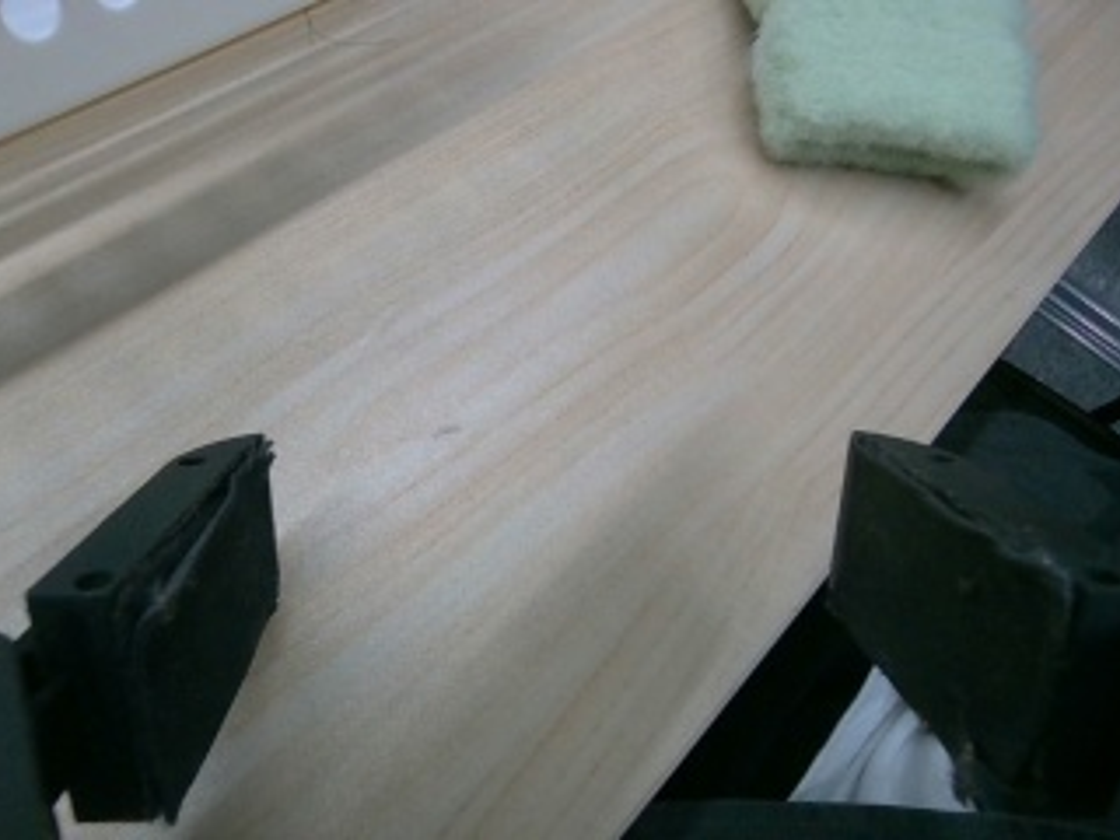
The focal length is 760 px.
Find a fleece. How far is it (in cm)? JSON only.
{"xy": [897, 82], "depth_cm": 15.7}
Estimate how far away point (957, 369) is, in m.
0.139
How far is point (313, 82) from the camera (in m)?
0.150
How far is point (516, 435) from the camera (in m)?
0.121
